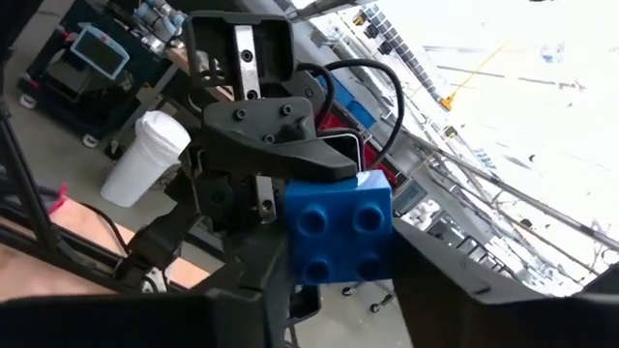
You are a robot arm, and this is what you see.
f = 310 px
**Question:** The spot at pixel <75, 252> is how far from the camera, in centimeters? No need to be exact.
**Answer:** 57 centimeters

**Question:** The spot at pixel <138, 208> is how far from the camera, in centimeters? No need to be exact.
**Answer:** 226 centimeters

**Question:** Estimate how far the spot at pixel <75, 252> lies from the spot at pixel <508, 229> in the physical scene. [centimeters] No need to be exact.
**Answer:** 535 centimeters

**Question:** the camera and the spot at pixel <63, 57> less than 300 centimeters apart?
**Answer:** yes

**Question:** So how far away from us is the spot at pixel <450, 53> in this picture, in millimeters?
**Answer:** 4417 millimeters

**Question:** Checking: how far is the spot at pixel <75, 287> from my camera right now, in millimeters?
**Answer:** 553 millimeters

